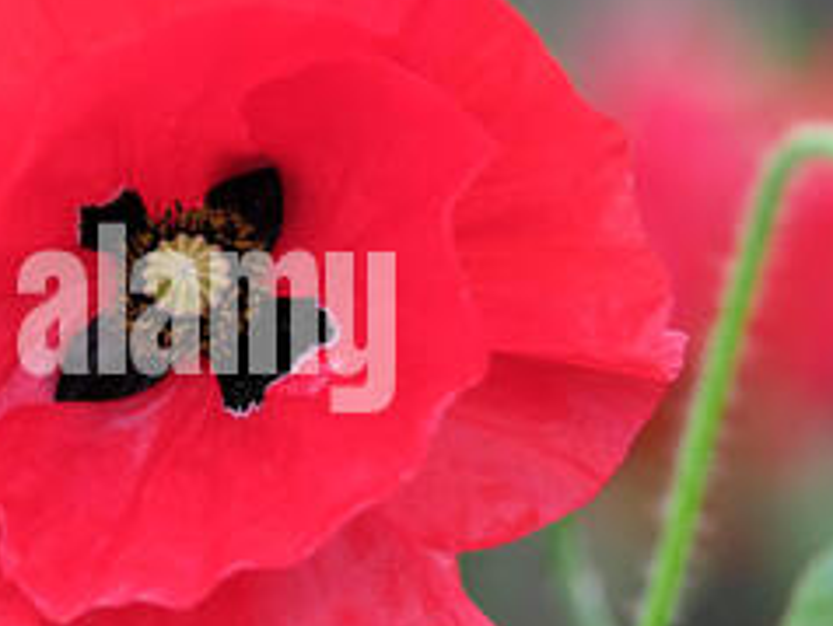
From the look of it, the red poppy flower at (197, 159) is 30 cm from the camera.
From the lens, the dark flower center at (194, 299) is about 31 cm away.
The scene depth at the surface at (603, 435) is 29 cm.
